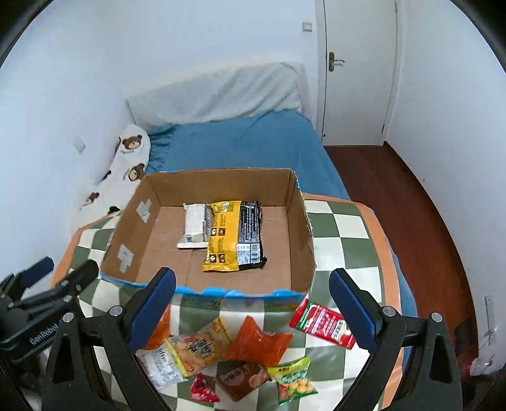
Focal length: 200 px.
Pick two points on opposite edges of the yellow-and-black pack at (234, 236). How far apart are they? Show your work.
Real size ≈ 14.6 cm
Edges: (234, 200), (234, 271)
Size in the image = 271 - 200 = 71 px
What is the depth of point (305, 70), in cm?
124.8
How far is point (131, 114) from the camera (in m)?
1.38
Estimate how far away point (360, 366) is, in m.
0.23
